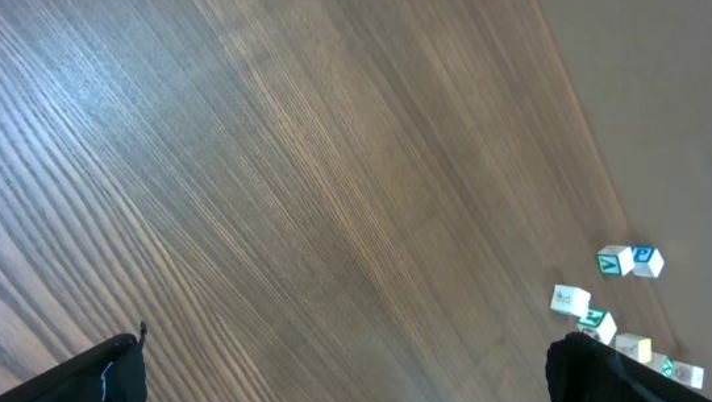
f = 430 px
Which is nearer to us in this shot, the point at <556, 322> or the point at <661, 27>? That's the point at <661, 27>.
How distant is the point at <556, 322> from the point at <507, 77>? It's about 0.297 metres.
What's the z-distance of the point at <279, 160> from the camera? About 0.345 metres from the camera.
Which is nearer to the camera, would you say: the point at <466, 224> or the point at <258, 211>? The point at <258, 211>, by the look of it.
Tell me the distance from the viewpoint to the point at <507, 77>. Around 0.487 metres.
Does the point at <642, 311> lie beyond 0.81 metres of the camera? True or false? False
